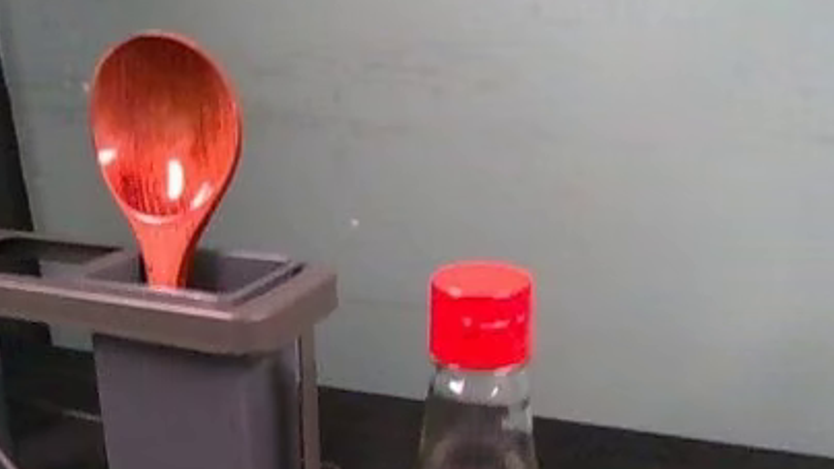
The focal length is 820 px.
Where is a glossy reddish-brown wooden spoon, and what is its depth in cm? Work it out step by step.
Pixel: (168, 135)
Edge pixels: (150, 31), (189, 266)
Span in pixels = √((189 - 150)² + (266 - 31)²) = 238 px
True span ≈ 8.4 cm
Distance from the camera = focal length · true span / span in pixels = 820 · 8.4 / 238 = 28.9 cm
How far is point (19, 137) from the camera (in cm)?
98.6
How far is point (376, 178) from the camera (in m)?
0.831
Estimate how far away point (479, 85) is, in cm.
76.7
